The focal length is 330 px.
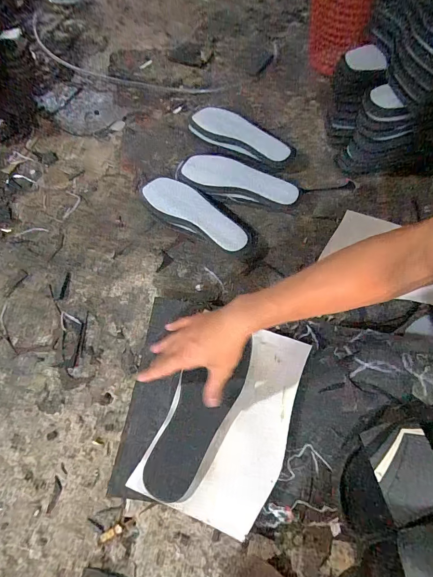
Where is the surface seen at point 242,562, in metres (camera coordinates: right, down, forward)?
(0.034, 0.351, 0.423)

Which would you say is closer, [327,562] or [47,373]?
[327,562]

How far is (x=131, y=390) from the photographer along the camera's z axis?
528 millimetres

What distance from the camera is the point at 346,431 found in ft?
1.54

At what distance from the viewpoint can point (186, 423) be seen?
0.48 meters

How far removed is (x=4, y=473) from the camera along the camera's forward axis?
1.585 feet

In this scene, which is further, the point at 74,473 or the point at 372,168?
the point at 372,168

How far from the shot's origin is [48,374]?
532mm

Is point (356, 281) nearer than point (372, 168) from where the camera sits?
Yes

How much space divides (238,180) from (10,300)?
0.48m

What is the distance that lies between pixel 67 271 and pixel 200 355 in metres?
0.34

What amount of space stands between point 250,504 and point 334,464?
0.13 m

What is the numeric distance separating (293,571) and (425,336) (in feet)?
1.25

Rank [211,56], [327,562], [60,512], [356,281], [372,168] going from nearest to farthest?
[356,281], [327,562], [60,512], [372,168], [211,56]

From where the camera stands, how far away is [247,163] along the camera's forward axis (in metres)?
0.68

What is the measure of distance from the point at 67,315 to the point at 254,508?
416mm

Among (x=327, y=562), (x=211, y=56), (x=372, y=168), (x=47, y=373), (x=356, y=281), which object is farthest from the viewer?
(x=211, y=56)

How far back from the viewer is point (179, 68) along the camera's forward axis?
83.4 centimetres

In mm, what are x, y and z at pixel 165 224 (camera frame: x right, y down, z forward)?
(-98, -123, 628)

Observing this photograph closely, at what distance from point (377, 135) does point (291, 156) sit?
0.17 metres

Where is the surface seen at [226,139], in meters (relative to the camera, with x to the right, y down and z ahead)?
(0.021, -0.319, 0.696)

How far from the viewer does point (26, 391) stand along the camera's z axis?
523mm

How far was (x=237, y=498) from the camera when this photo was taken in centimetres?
43.6
